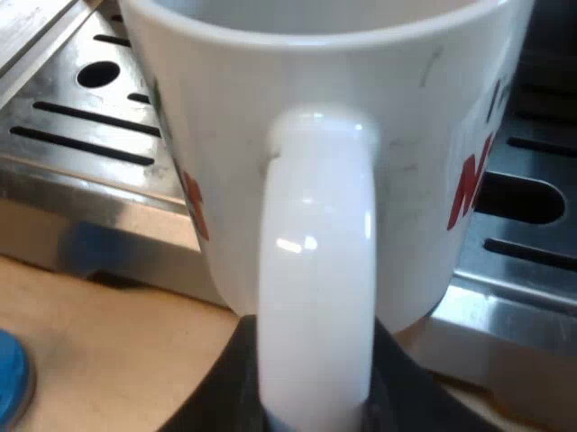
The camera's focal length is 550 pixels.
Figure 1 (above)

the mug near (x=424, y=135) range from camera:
9.8 cm
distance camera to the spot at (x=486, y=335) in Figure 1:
16.5 cm
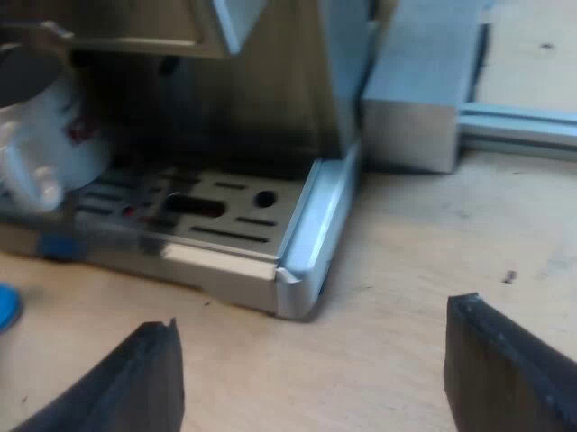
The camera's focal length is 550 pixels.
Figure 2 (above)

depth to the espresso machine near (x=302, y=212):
42.4 cm
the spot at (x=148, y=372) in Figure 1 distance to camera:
21.9 cm
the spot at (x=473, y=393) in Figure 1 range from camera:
20.5 cm
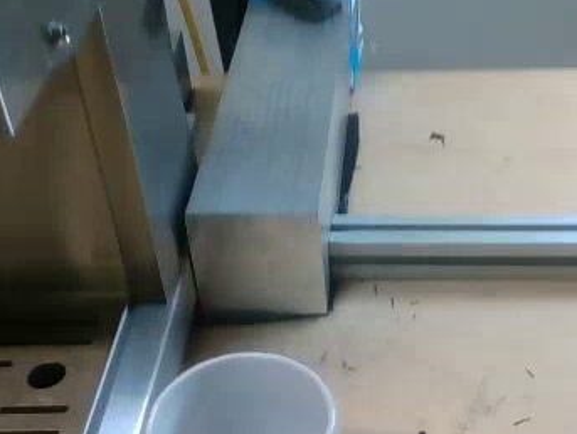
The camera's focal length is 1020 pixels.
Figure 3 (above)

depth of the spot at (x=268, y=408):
48.0 cm
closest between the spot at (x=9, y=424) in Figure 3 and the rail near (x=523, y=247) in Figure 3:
the spot at (x=9, y=424) in Figure 3
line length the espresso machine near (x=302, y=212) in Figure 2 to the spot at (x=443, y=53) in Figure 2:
19.1 cm
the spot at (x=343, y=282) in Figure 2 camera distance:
44.4 cm
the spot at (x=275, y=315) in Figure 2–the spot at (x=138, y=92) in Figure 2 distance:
22.3 cm
